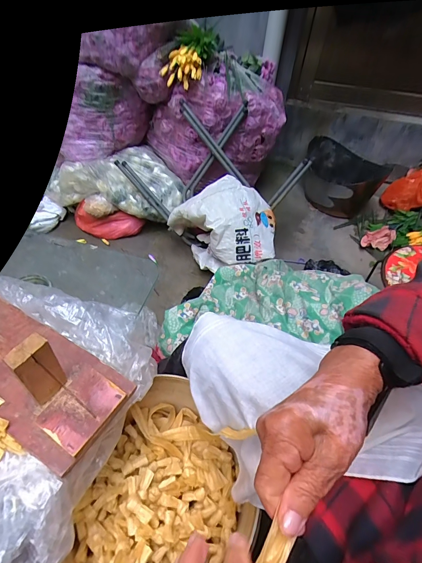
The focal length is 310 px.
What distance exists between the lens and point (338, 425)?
21.1 centimetres

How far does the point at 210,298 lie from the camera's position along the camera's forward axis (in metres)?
0.90

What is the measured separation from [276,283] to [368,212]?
90.1 centimetres

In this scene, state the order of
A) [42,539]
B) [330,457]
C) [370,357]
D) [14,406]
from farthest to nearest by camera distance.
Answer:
[14,406] > [42,539] > [370,357] > [330,457]

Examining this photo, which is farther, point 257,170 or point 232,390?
point 257,170

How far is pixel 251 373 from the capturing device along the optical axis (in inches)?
15.90

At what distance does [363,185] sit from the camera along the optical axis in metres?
1.26

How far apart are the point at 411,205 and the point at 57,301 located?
150.7 centimetres

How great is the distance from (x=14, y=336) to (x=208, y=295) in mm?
547

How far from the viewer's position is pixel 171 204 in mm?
1224

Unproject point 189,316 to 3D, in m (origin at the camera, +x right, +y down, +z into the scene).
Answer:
(-0.059, 0.095, 0.854)

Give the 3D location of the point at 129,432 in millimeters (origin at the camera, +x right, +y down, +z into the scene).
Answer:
(-150, 278, 576)

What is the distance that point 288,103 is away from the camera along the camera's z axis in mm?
1455

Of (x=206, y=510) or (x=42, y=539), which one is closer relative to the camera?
(x=42, y=539)

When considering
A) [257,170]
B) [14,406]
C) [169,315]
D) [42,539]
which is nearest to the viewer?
[42,539]

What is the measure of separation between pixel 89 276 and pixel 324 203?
1035 mm

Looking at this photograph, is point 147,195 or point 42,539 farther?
point 147,195

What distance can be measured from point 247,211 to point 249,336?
2.088ft

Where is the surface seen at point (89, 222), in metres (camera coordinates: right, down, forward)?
(-0.459, -0.225, 1.186)

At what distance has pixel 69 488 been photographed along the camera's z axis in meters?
0.34

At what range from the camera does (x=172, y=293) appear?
107.1 centimetres

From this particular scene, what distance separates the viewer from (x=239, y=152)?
1203 mm

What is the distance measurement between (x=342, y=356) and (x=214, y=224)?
744mm
